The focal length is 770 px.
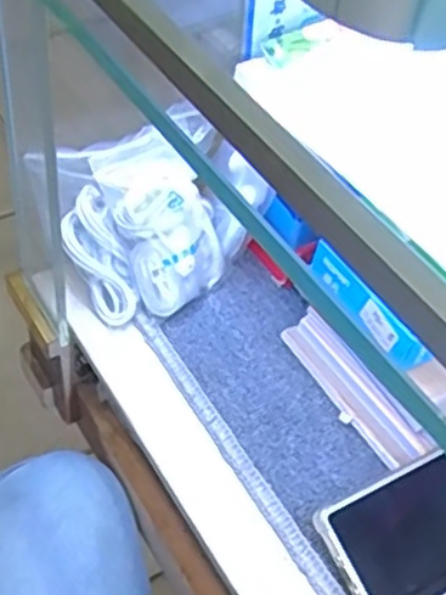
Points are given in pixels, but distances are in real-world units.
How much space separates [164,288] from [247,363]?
3.15 inches

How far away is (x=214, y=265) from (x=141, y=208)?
0.083m

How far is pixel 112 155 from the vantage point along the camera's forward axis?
1.752 ft

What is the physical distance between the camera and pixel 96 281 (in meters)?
0.571

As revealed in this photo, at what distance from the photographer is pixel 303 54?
56.9 cm

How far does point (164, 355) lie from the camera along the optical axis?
1.818 feet

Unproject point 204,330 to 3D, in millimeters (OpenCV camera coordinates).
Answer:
(-14, 25, 572)

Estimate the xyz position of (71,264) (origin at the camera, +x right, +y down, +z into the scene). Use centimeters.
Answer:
(-11.4, -2.4, 57.2)

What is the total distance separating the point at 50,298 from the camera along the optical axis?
55.7 cm

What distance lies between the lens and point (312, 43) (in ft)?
1.879

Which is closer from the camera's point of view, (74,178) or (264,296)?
(74,178)

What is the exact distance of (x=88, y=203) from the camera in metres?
0.562

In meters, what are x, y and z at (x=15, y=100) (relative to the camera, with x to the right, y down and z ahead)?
(-0.130, -0.123, 0.480)

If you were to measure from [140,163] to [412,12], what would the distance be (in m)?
0.265

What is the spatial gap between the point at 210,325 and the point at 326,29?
0.223m

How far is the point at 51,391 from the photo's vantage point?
0.646m

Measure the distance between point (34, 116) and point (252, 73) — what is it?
167mm

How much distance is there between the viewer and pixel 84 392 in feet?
2.009

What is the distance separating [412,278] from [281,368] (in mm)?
299
